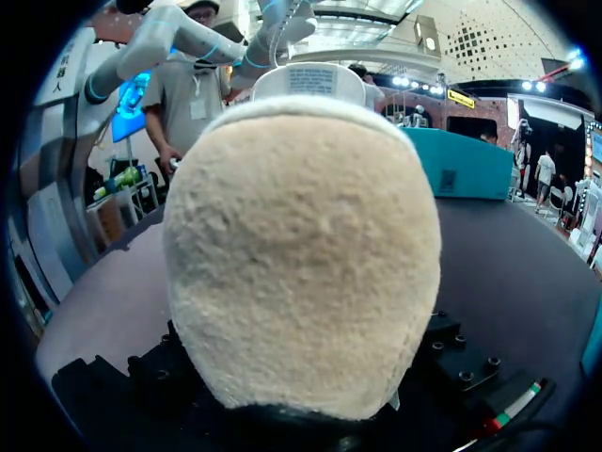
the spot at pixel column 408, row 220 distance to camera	4.5 cm.
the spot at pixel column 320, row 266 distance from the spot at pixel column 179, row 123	95.0 cm.
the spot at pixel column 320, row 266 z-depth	4.4 cm.
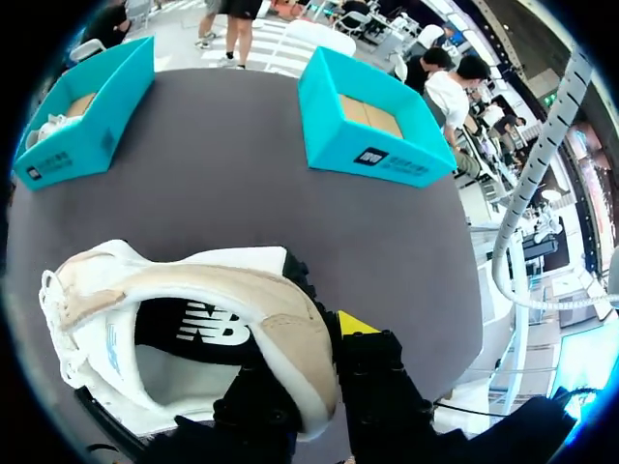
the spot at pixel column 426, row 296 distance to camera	44.5 cm.
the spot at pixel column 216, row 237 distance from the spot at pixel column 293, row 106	35.2 cm.
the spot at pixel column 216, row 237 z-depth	27.7 cm.
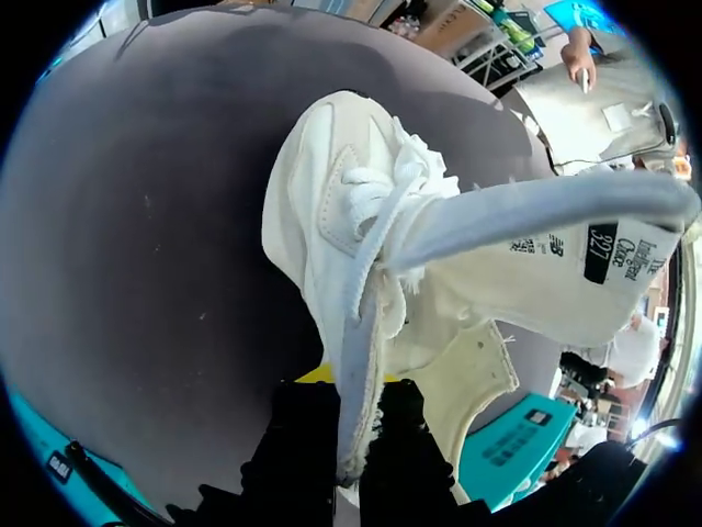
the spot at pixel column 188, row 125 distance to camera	13.8 cm.
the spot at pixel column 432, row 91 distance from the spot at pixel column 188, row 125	30.2 cm.
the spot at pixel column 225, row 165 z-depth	15.4 cm.
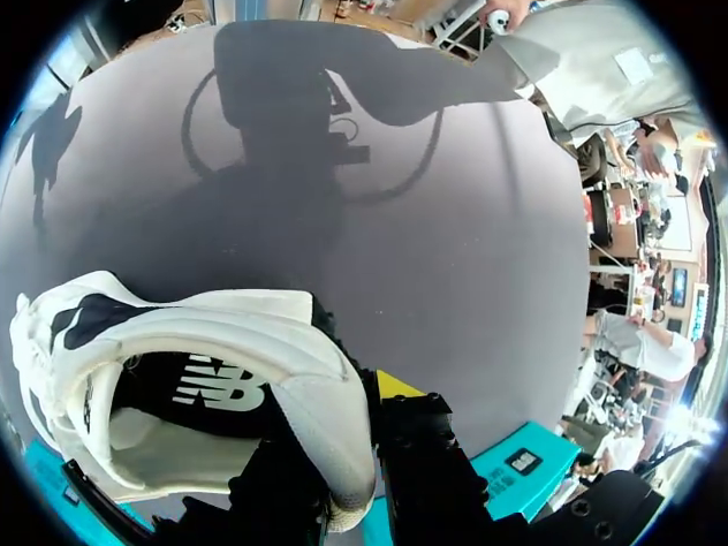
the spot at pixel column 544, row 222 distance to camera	31.0 cm.
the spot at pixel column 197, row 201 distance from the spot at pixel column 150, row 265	7.0 cm.
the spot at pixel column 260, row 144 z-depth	17.6 cm.
